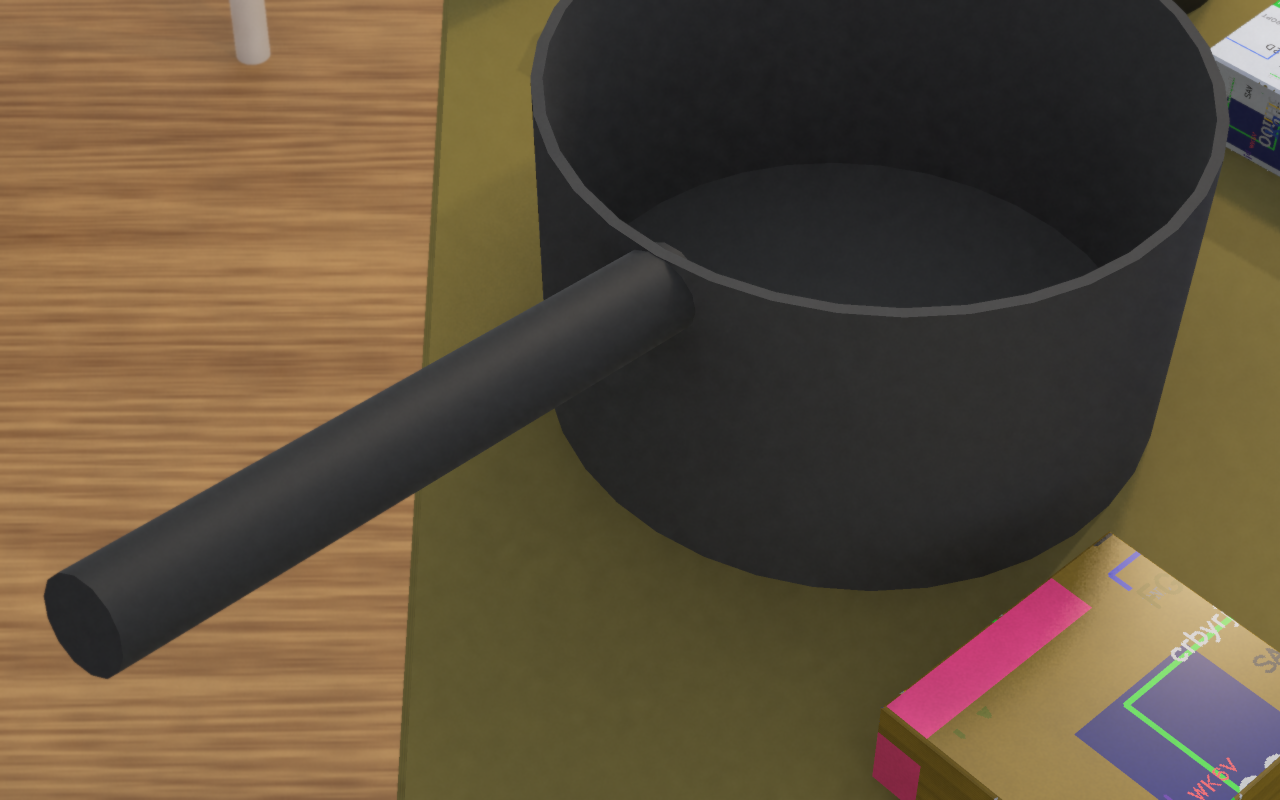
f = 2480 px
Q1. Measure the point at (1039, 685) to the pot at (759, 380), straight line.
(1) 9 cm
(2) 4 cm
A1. 1

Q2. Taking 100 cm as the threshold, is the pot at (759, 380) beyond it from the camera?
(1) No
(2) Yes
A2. 1

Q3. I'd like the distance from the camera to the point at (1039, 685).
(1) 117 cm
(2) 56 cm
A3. 2

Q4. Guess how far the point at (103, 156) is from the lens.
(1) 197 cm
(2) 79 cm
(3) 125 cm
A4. 1

